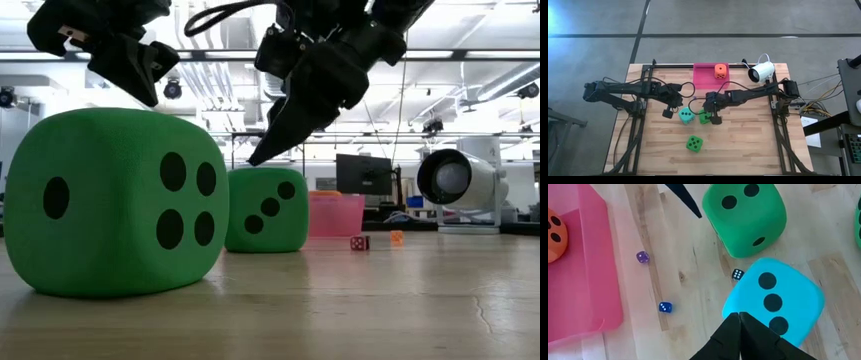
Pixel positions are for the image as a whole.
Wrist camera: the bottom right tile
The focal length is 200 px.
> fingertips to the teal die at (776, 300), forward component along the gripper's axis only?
That'd be 7.4cm.
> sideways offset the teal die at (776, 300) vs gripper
4.0cm to the right, roughly.
